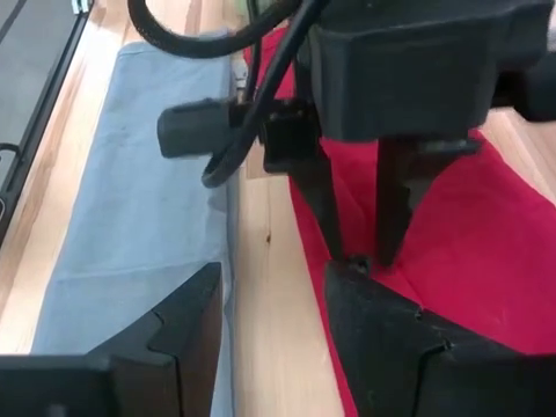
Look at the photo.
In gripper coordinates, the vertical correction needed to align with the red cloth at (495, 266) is 3.7 centimeters down.
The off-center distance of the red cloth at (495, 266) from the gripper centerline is 12.0 centimeters right.
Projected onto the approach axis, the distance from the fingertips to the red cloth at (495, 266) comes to 7.1 centimeters.
